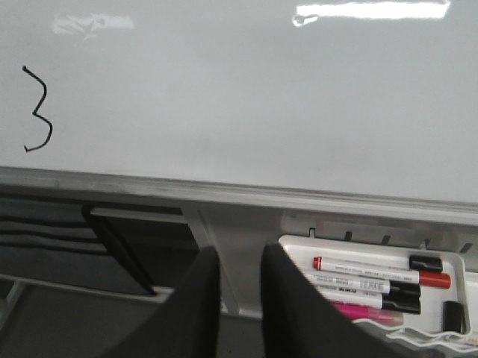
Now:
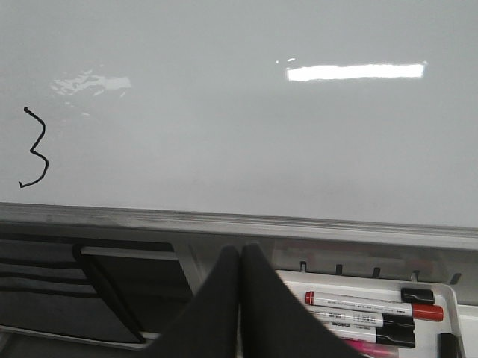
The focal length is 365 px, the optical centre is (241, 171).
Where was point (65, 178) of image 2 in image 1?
[70, 143]
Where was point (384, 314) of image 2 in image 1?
[391, 281]
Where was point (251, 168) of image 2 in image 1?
[262, 138]
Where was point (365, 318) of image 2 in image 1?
[372, 284]
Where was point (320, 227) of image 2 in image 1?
[333, 200]
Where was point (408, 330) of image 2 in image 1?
[414, 297]
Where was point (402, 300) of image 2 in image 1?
[410, 268]
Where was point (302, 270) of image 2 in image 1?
[311, 235]
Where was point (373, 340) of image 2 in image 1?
[379, 306]
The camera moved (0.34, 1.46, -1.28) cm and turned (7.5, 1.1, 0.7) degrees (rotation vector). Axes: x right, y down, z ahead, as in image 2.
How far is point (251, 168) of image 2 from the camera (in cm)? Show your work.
Same point in image 1: (262, 138)
Lens distortion: small
Without the rotation = (262, 138) rotated by (-7.5, -1.1, -0.7) degrees = (255, 186)
Parallax in y = 186 - 168 = 18 px
Pixels from centre = 186 - 171 = 15 px
Depth = (focal length × move down - pixels from centre × move ahead) / parallax = (365 × 1.46 - 15 × (-1.28)) / 18 = (532.9 - (-19.2)) / 18 = 552.1 / 18 = 30.7 cm
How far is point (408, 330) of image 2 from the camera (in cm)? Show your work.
Same point in image 1: (414, 297)
Lens distortion: small
Without the rotation = (414, 297) rotated by (-7.5, -1.1, -0.7) degrees = (417, 350)
Parallax in y = 350 - 330 = 20 px
Pixels from centre = 350 - 171 = 179 px
Depth = (focal length × move down - pixels from centre × move ahead) / parallax = (365 × 1.46 - 179 × (-1.28)) / 20 = (532.9 - (-229.12)) / 20 = 762.02 / 20 = 38.1 cm
